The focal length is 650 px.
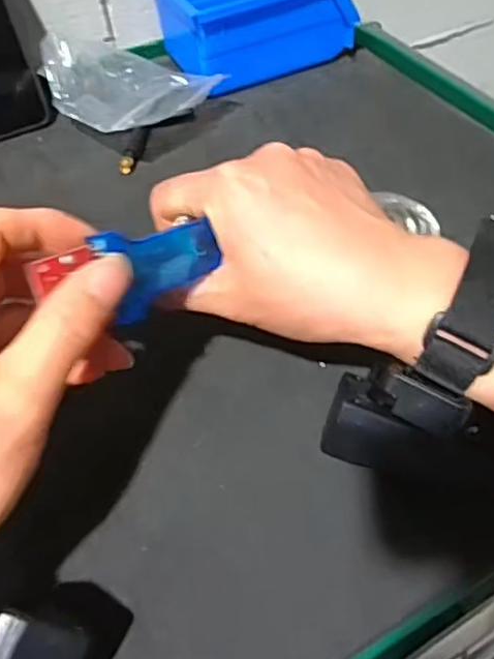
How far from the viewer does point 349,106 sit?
483 mm

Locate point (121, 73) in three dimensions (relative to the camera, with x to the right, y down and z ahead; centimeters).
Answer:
(-9.1, -18.7, 47.5)

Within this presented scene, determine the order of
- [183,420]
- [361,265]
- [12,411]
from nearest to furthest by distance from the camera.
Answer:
[12,411], [361,265], [183,420]

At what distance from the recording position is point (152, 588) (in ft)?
0.85

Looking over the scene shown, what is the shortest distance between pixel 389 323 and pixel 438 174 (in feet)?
0.72

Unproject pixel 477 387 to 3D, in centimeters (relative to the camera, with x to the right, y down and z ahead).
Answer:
(8.8, 2.2, 24.4)

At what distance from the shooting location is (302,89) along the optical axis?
1.643ft

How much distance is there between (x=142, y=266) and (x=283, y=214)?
5.9 centimetres

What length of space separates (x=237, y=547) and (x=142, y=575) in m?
0.04

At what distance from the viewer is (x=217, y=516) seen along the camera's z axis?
0.28 meters

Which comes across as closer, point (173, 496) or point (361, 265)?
point (361, 265)

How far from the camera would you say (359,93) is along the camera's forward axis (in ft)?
1.62

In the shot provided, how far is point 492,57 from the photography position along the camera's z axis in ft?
2.44

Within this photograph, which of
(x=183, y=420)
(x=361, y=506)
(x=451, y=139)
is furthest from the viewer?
(x=451, y=139)

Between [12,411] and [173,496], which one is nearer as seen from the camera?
[12,411]

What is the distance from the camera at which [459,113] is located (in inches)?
18.17

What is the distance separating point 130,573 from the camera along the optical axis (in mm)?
263

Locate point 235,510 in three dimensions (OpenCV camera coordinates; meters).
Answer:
(-0.005, 0.077, 0.282)

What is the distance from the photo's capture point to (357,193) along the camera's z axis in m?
0.28

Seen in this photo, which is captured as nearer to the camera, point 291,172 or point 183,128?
point 291,172

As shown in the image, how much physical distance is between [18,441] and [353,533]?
0.14 meters

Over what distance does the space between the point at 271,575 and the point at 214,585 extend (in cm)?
2.3

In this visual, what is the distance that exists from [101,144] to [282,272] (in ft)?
0.86
